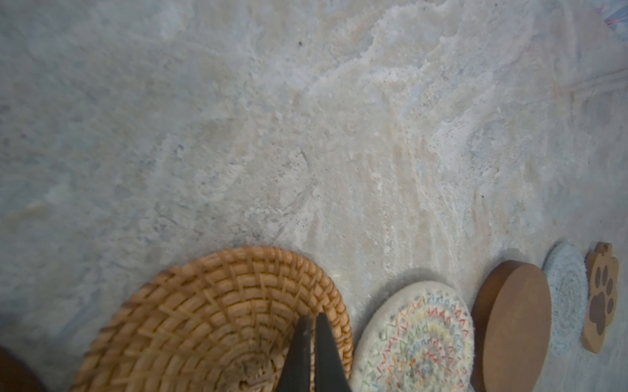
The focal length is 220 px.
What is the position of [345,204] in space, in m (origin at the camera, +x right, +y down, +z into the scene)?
(0.019, 0.002, 0.112)

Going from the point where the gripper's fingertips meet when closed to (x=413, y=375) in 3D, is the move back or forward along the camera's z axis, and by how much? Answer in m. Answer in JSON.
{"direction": "forward", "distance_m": 0.035}

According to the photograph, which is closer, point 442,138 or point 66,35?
point 66,35

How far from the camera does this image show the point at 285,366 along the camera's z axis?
0.221 ft

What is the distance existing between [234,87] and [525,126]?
9.37 inches

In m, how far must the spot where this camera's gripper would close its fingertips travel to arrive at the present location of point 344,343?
0.03

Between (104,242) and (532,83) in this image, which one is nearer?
(104,242)

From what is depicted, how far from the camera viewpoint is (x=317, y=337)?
0.08 metres

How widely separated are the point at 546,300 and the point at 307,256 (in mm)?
233

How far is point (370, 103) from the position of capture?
11.7 cm

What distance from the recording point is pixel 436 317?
13.6cm

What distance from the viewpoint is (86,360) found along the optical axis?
0.221 ft

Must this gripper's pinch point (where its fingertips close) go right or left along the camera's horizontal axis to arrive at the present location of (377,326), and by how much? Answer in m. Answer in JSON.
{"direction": "right", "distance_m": 0.036}

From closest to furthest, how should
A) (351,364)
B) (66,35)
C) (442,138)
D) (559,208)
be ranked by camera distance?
1. (66,35)
2. (351,364)
3. (442,138)
4. (559,208)

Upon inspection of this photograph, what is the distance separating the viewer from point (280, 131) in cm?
9.6

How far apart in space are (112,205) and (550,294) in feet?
1.03

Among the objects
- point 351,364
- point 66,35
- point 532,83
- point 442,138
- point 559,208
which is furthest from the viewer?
point 559,208

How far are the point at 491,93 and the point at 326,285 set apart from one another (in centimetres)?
18.2

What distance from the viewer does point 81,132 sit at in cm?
6.9

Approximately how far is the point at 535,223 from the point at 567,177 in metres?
0.08

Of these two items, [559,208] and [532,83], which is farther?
[559,208]

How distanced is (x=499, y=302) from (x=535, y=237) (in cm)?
9.3

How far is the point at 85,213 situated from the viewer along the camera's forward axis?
7.0cm

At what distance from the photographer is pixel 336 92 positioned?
10.8cm

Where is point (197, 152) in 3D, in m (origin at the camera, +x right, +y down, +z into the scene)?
(-0.042, -0.017, 0.083)

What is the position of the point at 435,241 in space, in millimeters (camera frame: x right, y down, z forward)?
(83, 25, 143)

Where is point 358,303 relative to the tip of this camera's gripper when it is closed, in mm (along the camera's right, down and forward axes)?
(27, 1, 24)
